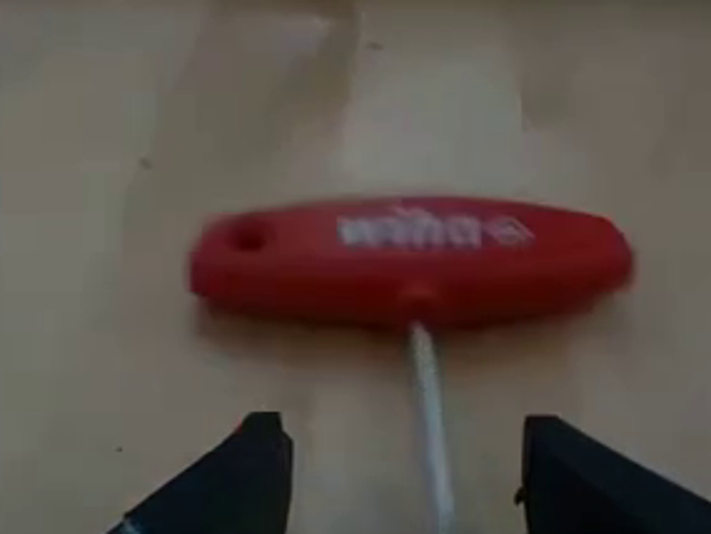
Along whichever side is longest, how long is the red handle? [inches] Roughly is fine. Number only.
3

